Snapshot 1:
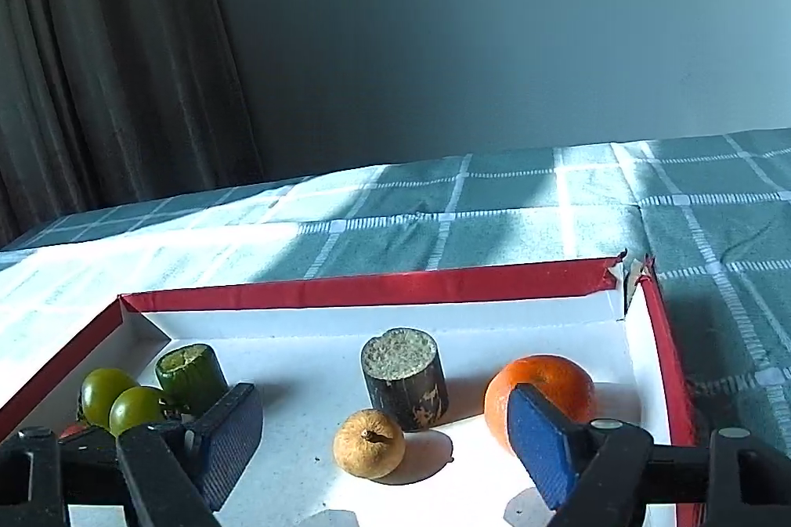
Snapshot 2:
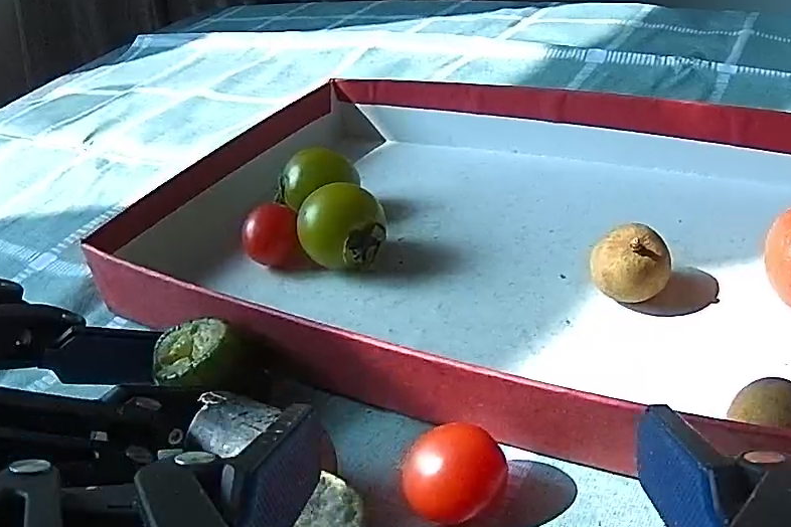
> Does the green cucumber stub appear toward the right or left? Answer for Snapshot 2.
left
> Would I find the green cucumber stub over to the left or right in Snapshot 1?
left
